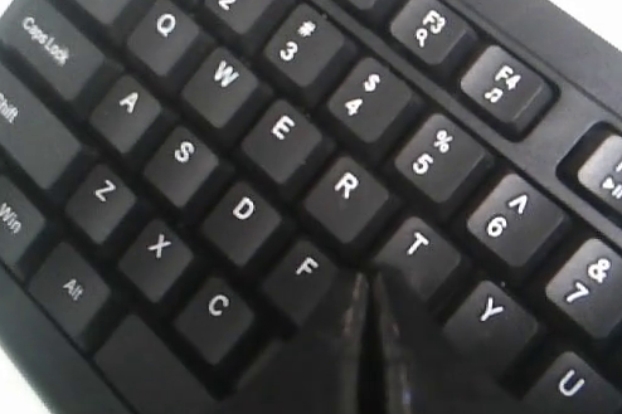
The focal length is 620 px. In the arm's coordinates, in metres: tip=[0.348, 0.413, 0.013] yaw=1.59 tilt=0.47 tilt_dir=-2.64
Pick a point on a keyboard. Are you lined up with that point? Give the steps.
Keyboard: pixel (234, 100)
Going straight down, the gripper lands at: (375, 342)
Gap right in the image ≈ -0.033 m
Gap up in the image ≈ 0.051 m
Image right, in the arm's axes = (cos(yaw), sin(yaw)) = (cos(1.59), sin(1.59)) = (-0.019, 1.000)
Image up, in the arm's axes = (-sin(yaw), cos(yaw)) = (-1.000, -0.019)
Move = gap right × image right + gap up × image up = -0.033 × (-0.019, 1.000) + 0.051 × (-1.000, -0.019) = (-0.050, -0.034) m
Target = tip + move = (0.348, 0.413) + (-0.050, -0.034) = (0.298, 0.379) m
Length of the move = √((-0.050)² + (-0.034)²) = 0.060 m
Lined up (within 0.02 m)? 0.060 ≥ 0.02, so no
